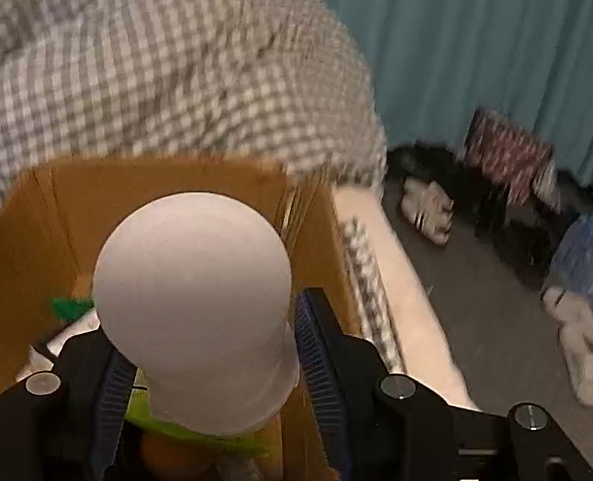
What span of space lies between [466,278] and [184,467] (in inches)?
50.99

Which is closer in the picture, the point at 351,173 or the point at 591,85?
the point at 351,173

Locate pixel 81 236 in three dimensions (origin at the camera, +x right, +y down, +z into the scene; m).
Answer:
(-0.207, 0.000, 0.418)

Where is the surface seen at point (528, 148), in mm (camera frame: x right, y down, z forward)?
(958, -338, 1703)

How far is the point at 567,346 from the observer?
1233 mm

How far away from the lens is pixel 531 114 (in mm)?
1778

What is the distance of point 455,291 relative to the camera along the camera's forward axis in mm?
1382

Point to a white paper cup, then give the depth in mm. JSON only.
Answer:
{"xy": [198, 312], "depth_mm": 75}

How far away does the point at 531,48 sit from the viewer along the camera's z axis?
61.70 inches

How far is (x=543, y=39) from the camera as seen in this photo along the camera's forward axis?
5.041 feet

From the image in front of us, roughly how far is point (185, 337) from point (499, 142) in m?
1.87

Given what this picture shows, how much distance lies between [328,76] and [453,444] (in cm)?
57.1

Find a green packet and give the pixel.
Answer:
(198, 428)

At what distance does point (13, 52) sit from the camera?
42.6 cm

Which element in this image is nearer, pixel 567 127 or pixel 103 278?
pixel 103 278

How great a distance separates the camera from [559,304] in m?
1.35

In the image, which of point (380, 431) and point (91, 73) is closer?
point (380, 431)

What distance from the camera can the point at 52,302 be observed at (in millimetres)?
387

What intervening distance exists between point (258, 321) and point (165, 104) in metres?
0.45
